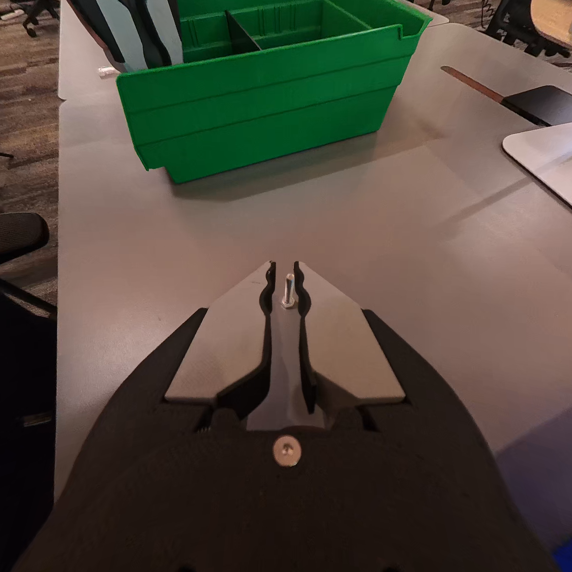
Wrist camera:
Give me the difference in range between the surface at [19, 152] and the surface at [562, 327], the first being farther. Measure in inches. Answer: 54.5
Which of the two, the surface at [298, 365] or the surface at [416, 15], is further from the camera? Answer: surface at [416, 15]
For this image, is the surface at [570, 369] less than 4.5 in away from the camera? Answer: no
Could you estimate how far the surface at [520, 86] is from the camera? Measure in inches. Answer: 14.5
Are the camera and the surface at [517, 358] separated by more than 10 in? Answer: no
